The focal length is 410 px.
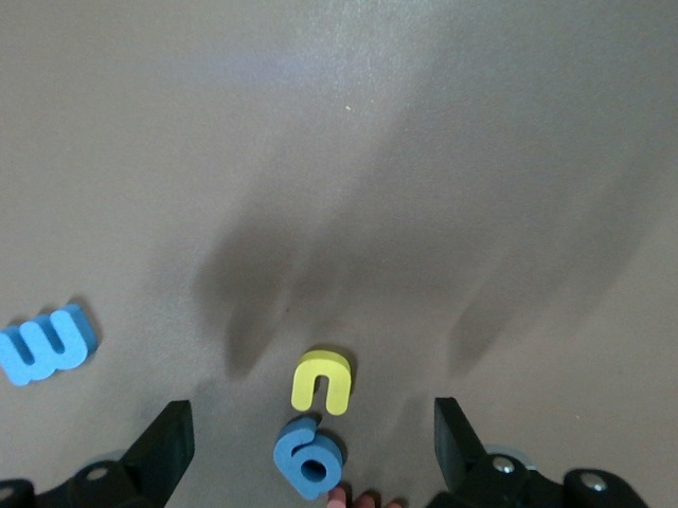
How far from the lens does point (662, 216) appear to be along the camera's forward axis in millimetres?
157

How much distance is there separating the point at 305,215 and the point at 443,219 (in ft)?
0.174

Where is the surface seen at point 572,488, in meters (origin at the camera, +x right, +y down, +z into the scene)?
(0.054, 0.054, 0.094)

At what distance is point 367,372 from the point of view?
0.172 metres

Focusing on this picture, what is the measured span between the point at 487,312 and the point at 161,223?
134 millimetres

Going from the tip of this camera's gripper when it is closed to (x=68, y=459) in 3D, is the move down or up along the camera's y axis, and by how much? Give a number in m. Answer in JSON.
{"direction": "down", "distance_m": 0.032}

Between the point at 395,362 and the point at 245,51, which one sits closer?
the point at 245,51

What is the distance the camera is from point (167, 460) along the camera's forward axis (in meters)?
0.127

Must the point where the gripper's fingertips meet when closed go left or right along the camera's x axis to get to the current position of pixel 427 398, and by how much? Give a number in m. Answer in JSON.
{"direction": "right", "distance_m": 0.047}

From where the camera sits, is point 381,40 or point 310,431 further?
point 310,431

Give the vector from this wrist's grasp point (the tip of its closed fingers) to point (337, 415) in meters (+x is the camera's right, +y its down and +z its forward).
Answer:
(0.009, 0.009, 0.012)

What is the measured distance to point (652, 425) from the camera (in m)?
0.177

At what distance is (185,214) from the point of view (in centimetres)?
15.8

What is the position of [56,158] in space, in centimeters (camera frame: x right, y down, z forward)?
(-10.8, -3.7, 15.4)

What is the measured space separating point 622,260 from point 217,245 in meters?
0.160

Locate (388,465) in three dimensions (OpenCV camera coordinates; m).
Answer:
(0.021, 0.093, 0.181)

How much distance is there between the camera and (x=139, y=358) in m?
0.171

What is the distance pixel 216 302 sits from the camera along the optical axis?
165 mm

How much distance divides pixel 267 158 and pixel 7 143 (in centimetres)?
9.8

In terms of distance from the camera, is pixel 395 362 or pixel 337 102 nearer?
pixel 337 102

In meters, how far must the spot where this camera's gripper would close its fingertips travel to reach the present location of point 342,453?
0.034

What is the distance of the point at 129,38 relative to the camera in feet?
0.475

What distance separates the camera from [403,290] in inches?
6.46

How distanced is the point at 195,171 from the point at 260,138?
2.8 centimetres

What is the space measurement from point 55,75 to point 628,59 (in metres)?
0.207
